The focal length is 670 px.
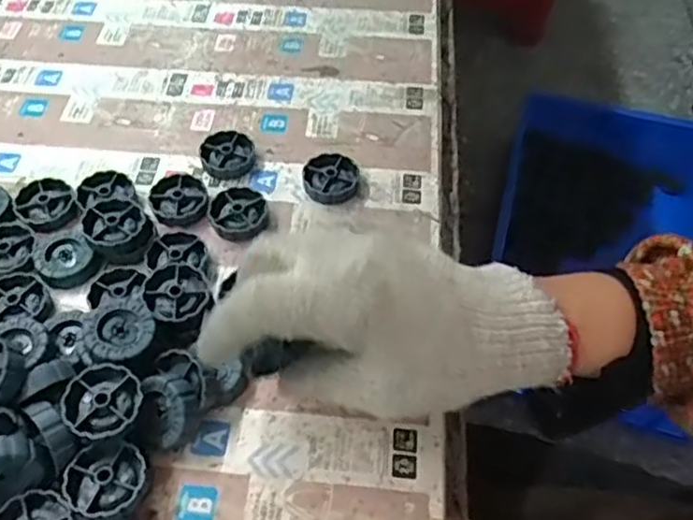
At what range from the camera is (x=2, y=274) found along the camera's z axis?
0.414 meters

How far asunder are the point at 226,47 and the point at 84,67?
117 millimetres

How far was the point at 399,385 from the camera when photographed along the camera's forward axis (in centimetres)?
31.2

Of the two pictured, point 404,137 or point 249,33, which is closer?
point 404,137

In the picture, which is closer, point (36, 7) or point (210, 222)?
point (210, 222)

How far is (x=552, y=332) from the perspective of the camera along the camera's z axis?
0.316m

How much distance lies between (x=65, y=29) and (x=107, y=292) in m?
0.291

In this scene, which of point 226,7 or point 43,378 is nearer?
point 43,378

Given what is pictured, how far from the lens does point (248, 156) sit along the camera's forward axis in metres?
0.483

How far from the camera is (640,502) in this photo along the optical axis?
429 mm

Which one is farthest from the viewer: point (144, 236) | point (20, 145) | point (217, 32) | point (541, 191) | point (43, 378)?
point (541, 191)

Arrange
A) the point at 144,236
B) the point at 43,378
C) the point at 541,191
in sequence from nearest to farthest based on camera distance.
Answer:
the point at 43,378
the point at 144,236
the point at 541,191

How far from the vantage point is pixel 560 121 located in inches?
46.24

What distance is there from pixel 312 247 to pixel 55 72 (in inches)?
13.28

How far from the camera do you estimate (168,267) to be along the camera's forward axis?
1.325 ft

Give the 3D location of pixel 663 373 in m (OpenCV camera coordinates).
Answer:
(0.152, 0.054, 0.330)

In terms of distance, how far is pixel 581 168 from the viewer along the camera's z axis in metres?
1.188

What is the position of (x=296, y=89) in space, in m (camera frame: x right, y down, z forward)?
(-0.039, -0.135, 0.530)

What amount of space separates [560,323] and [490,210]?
100.3 cm

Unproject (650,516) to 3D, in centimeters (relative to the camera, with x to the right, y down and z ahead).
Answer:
(18.4, 15.6, 41.7)

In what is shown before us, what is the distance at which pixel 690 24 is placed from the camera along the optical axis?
145.4cm

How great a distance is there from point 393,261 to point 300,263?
0.044 m

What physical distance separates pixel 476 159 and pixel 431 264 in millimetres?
987
